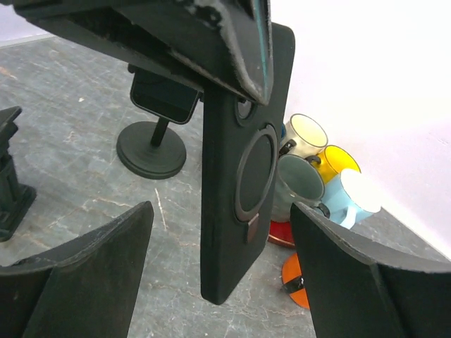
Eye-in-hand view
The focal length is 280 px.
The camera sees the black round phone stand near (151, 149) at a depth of 430 millimetres.
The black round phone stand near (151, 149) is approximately 109 millimetres in width.
